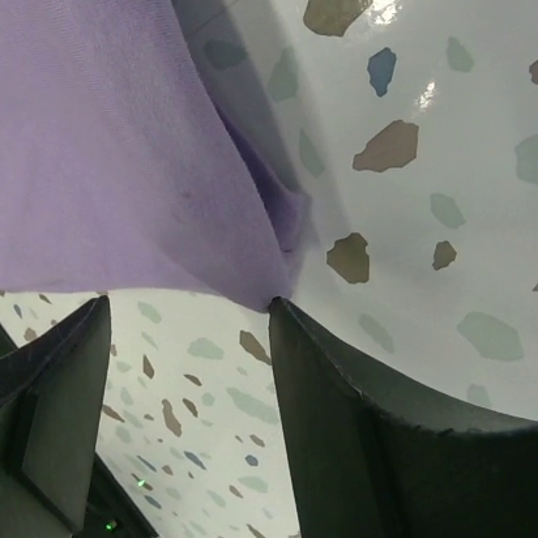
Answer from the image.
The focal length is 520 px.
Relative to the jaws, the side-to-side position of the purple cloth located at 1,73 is 2.6 inches left.
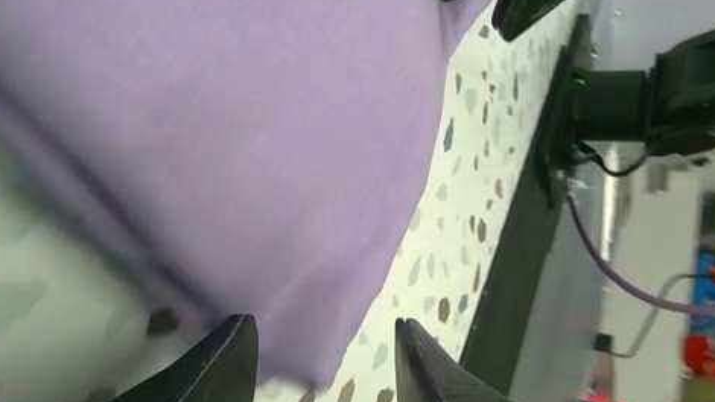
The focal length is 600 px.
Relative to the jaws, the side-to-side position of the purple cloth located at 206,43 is 1.0 inches left.
